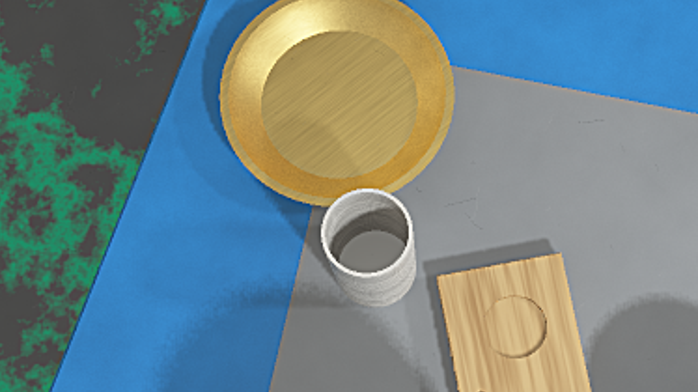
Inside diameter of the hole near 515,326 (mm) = 32
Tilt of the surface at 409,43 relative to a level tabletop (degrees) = 42
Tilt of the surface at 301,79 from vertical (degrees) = 90
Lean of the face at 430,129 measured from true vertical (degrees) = 48
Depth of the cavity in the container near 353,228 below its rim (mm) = 67
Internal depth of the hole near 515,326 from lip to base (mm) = 3
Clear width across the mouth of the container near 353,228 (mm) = 39
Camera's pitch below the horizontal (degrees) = 73
